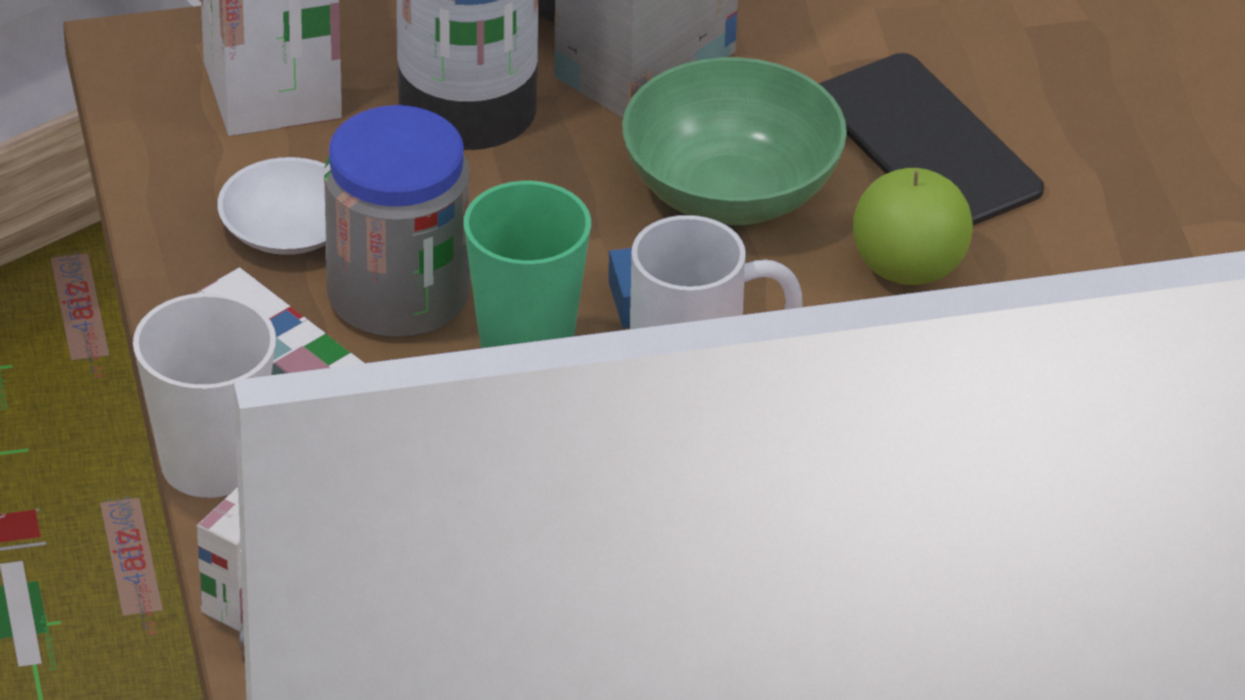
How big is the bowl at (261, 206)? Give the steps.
Physical span ≈ 6.7 cm
Edges: (218, 207), (324, 205)
Span in pixels = √((324 − 218)² + (207 − 205)²) = 106 px
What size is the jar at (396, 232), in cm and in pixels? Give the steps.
Physical span ≈ 13.9 cm
Edges: (396, 106), (396, 336)
Span in pixels = 336 − 106 = 230 px
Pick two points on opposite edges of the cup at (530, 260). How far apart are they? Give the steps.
Physical span ≈ 6.9 cm
Edges: (470, 268), (586, 253)
Span in pixels = √((586 − 470)² + (268 − 253)²) = 117 px
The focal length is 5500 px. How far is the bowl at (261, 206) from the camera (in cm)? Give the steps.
Distance = focal length × physical span / span in pixels = 5500 × 6.7 / 106 = 347.6 cm
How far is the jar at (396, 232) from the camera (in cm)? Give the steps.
Distance = focal length × physical span / span in pixels = 5500 × 13.9 / 230 = 332.4 cm
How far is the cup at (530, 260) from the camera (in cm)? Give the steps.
Distance = focal length × physical span / span in pixels = 5500 × 6.9 / 117 = 324.4 cm
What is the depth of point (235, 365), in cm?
322.4
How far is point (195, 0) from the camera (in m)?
4.551
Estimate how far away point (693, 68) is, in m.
3.447
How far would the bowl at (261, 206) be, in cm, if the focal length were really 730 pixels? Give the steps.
Distance = focal length × physical span / span in pixels = 730 × 6.7 / 106 = 46.1 cm
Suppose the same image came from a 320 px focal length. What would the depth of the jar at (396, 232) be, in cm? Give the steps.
Distance = focal length × physical span / span in pixels = 320 × 13.9 / 230 = 19.3 cm
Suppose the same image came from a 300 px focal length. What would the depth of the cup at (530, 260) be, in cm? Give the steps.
Distance = focal length × physical span / span in pixels = 300 × 6.9 / 117 = 17.7 cm
